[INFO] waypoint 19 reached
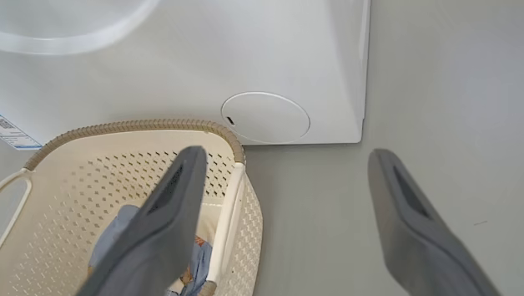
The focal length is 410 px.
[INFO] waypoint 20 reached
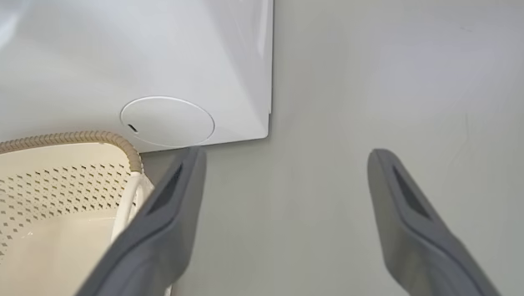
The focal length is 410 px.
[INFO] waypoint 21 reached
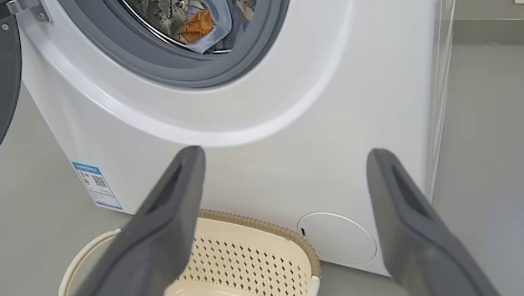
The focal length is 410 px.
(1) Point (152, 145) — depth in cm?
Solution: It's 58.5 cm away.
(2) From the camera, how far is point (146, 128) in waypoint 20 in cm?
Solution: Somewhere near 49.4 cm.
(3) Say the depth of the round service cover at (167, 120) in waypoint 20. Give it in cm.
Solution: About 48.0 cm.
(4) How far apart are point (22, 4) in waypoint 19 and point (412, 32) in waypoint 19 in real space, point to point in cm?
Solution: I get 50.7 cm.
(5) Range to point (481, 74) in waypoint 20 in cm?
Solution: Approximately 49.6 cm.
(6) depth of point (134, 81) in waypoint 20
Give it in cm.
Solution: 41.6 cm from the camera.
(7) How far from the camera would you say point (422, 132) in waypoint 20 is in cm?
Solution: Roughly 48.0 cm.
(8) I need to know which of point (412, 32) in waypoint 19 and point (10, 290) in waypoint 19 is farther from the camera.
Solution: Point (412, 32) in waypoint 19 is further away.
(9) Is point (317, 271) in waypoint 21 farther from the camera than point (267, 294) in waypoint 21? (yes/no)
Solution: no
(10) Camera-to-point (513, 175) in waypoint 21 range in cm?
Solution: Approximately 67.8 cm.
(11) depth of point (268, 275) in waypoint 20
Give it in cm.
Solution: It's 44.6 cm away.
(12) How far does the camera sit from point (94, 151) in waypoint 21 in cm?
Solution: I'd say 65.7 cm.
